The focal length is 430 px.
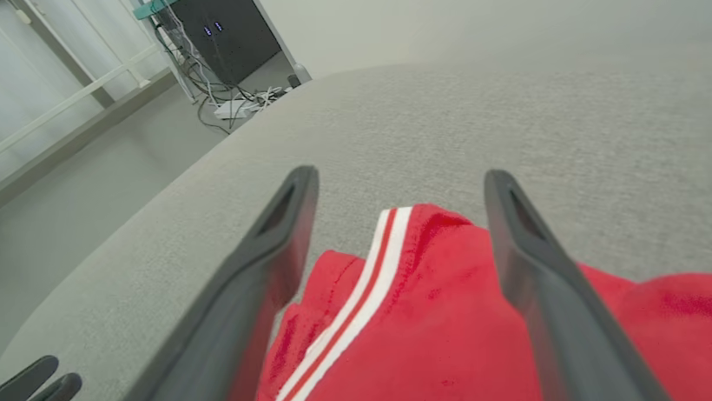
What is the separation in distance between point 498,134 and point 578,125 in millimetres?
53

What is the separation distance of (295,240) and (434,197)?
0.597ft

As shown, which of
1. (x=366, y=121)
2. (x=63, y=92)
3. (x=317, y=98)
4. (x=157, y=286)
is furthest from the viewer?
(x=63, y=92)

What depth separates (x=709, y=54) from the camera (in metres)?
0.25

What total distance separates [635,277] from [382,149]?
212mm

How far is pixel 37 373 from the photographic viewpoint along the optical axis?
0.25 m

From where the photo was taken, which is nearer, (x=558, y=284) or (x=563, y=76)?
(x=558, y=284)

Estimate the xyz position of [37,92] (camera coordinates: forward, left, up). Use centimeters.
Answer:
(298.0, 211.4, 72.3)

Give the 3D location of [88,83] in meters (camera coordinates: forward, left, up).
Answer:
(3.155, 1.896, 0.833)

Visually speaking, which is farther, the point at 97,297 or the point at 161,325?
the point at 97,297

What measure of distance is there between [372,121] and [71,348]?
0.926ft

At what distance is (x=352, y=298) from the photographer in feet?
0.64

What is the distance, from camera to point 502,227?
0.09m

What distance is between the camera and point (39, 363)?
25.5cm

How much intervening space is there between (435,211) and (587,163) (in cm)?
9.6

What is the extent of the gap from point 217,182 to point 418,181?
23.0cm

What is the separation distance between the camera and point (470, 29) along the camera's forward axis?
0.68 meters

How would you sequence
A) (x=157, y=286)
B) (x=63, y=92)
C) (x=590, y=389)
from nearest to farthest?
1. (x=590, y=389)
2. (x=157, y=286)
3. (x=63, y=92)

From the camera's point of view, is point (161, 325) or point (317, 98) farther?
point (317, 98)

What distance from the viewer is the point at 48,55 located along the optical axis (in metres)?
2.91

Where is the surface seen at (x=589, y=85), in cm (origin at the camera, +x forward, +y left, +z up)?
(28.3, -16.7, 8.2)

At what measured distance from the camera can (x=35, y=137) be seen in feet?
10.23

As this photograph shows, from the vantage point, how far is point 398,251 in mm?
199
